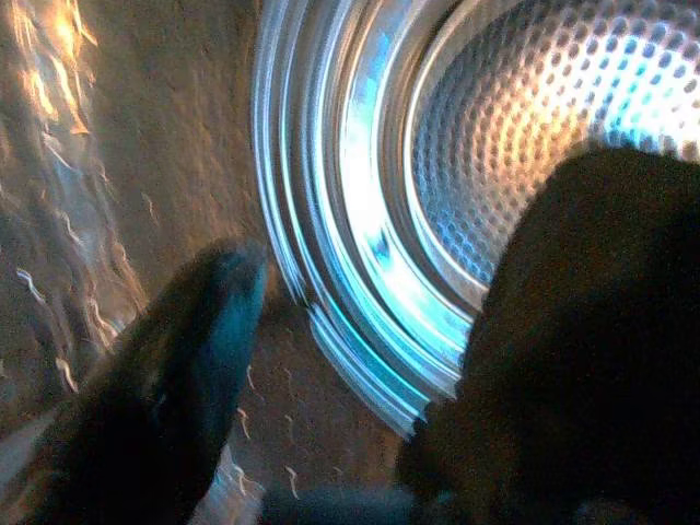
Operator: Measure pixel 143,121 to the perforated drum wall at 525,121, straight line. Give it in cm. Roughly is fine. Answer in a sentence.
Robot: The Euclidean distance from pixel 143,121 to the perforated drum wall at 525,121 measures 35 cm.
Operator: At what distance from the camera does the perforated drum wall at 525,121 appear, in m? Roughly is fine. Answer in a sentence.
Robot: The depth of the perforated drum wall at 525,121 is 0.41 m.
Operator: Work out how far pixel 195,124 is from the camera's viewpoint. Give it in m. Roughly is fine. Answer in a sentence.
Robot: Pixel 195,124 is at a depth of 0.42 m.
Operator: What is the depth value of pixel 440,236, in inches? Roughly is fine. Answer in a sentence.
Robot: Pixel 440,236 lies at roughly 19 in from the camera.
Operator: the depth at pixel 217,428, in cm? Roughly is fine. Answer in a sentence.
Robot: Pixel 217,428 lies at roughly 7 cm from the camera.
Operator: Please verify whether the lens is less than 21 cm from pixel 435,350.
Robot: no
